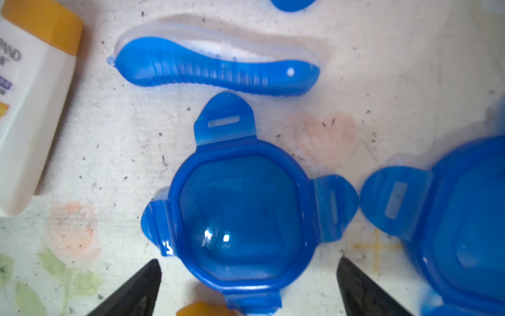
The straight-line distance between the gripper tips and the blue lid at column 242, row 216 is 2.4 centimetres.
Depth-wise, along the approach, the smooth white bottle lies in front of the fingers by 4.6 centimetres.
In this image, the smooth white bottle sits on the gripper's left.
